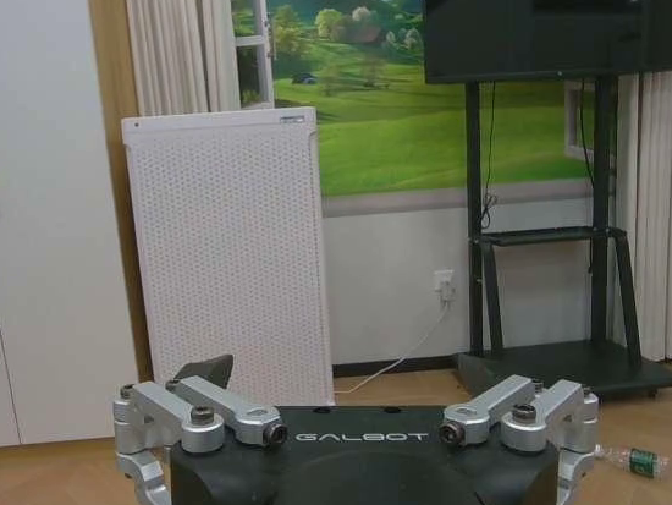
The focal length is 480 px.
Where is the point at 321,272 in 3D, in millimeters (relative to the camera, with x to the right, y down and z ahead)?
(-42, 59, 1461)

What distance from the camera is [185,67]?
1.676 metres

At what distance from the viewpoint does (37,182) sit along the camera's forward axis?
136.7 cm

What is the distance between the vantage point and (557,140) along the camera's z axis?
6.457 feet

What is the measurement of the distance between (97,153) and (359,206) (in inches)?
38.87

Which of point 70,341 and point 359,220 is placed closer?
point 70,341

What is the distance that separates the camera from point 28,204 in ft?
4.511

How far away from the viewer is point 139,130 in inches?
52.94

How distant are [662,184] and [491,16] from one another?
94.1cm

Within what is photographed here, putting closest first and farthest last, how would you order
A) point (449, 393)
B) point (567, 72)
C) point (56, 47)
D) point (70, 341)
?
point (56, 47), point (70, 341), point (567, 72), point (449, 393)

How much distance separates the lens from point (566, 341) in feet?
6.916

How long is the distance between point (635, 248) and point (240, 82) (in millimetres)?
1680

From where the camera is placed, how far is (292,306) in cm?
146.5

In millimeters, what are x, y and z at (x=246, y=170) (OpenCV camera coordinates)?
(-260, -238, 1388)

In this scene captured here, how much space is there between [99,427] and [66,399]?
0.137 metres

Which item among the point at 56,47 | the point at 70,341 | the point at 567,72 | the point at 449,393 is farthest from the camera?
the point at 449,393

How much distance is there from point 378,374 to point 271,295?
2.659 feet

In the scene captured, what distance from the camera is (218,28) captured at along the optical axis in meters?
1.674

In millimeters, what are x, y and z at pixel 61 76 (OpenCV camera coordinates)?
(-776, -498, 1328)

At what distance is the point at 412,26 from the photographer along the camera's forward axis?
6.087ft

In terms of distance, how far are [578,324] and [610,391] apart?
490 millimetres

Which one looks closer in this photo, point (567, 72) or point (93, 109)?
point (93, 109)

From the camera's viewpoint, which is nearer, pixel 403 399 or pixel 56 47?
pixel 56 47
